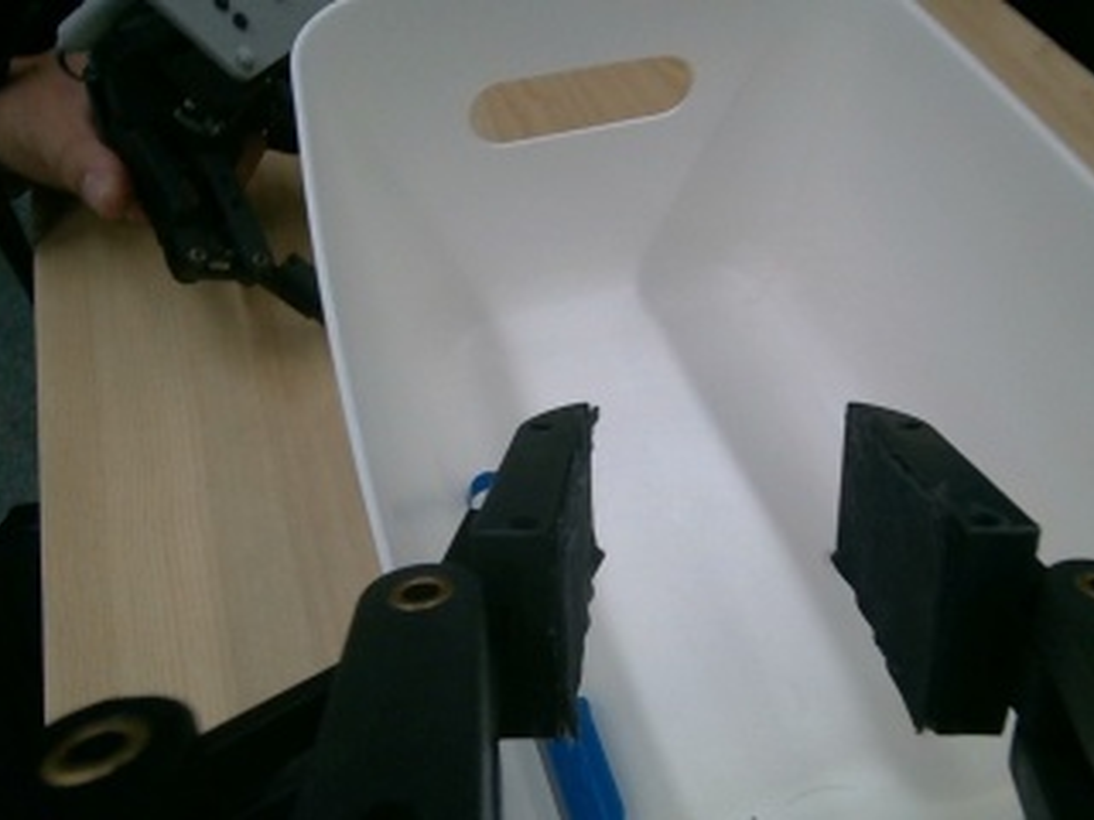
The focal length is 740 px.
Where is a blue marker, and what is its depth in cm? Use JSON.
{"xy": [586, 773], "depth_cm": 22.7}
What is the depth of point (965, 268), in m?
0.23
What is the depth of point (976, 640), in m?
0.07
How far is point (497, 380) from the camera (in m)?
0.31
